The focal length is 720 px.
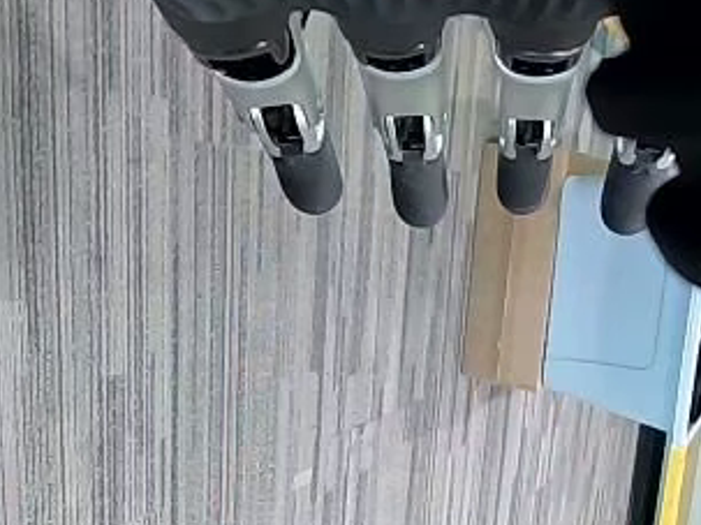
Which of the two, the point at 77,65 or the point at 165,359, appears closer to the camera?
the point at 77,65

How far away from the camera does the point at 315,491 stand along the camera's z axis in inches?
35.09

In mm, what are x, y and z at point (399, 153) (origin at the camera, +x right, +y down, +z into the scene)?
(12, -26, 177)

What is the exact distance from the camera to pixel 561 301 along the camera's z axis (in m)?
1.060

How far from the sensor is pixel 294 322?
32.63 inches

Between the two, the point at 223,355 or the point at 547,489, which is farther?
the point at 547,489

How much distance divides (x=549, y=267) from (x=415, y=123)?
37.52 inches

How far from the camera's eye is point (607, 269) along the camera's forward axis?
1014 millimetres

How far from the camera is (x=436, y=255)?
1055mm

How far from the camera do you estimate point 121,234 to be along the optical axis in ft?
2.120

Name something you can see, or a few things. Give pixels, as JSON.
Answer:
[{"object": "box", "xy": [510, 294]}]

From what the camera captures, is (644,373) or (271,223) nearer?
(271,223)

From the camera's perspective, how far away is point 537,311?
108.3cm

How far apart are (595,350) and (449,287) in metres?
0.241

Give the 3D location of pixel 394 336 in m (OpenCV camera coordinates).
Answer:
(0.061, 0.102, 0.993)

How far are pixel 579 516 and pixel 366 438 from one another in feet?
3.572

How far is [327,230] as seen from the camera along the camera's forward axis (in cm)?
85.7
